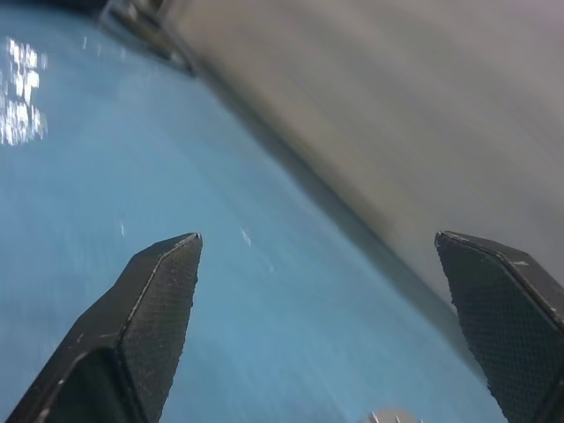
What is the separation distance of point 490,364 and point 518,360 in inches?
0.43

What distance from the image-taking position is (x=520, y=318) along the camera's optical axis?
6.7 cm

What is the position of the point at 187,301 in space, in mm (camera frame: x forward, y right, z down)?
(95, -26, 24)

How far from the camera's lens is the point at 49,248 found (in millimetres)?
158

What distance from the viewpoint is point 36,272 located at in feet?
0.474

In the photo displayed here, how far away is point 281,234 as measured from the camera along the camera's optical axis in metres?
0.359

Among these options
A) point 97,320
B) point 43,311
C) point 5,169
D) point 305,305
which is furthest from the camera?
point 305,305

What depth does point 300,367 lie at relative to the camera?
0.211m

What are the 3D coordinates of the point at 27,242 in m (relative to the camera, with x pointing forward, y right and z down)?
(0.153, -0.115, 0.013)

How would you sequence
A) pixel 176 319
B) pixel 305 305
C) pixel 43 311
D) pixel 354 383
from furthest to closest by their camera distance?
pixel 305 305 > pixel 354 383 > pixel 43 311 > pixel 176 319

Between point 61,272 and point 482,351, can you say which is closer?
point 482,351

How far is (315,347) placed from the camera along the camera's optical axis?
0.239m

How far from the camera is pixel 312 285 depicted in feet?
1.030

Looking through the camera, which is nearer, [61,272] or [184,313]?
[184,313]

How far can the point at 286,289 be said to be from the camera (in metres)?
0.276

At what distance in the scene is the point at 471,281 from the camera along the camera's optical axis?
0.085 m

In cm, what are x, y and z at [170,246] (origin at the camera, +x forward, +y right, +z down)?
(8.5, -2.8, 0.8)

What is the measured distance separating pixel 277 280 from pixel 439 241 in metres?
0.188

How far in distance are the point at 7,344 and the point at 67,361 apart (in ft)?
0.290

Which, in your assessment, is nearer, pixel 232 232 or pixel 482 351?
pixel 482 351

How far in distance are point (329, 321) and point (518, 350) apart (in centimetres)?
22.4

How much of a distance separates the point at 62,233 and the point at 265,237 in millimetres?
185

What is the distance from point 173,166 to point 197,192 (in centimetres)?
3.7
